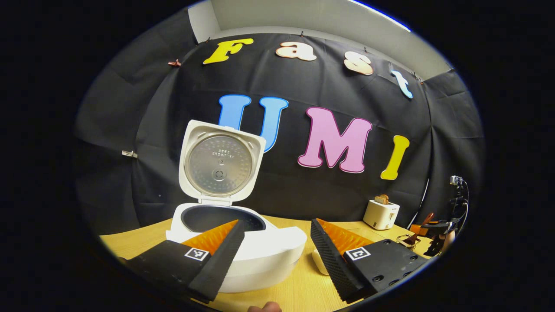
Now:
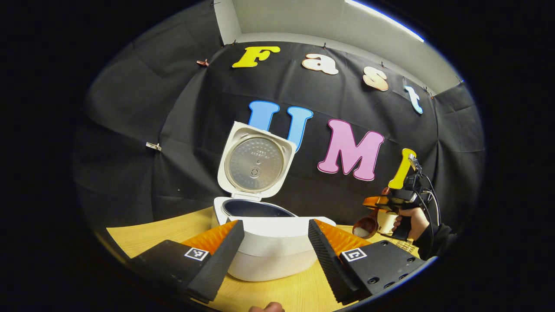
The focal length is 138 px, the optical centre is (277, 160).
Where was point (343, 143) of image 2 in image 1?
[325, 133]
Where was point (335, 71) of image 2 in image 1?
[313, 57]
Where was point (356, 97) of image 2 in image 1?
[337, 82]
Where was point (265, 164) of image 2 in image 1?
[230, 165]
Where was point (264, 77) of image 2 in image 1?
[235, 70]
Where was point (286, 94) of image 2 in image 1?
[259, 85]
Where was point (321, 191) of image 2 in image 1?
[306, 188]
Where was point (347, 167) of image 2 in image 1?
[332, 160]
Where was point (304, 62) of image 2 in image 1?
[278, 51]
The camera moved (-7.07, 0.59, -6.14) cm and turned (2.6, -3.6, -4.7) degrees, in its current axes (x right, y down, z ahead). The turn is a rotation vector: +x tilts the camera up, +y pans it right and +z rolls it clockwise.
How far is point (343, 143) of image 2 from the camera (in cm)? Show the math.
In image 1: (325, 133)
Lens distortion: small
Without the rotation = (325, 133) rotated by (-2.6, 3.6, 4.7) degrees = (336, 143)
Parallax in x = 336 - 343 = -7 px, too small to triangulate
Depth ≈ 63.3 cm
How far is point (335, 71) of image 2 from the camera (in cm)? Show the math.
In image 1: (313, 57)
Lens distortion: too large to triangulate
Depth ≈ 65.0 cm
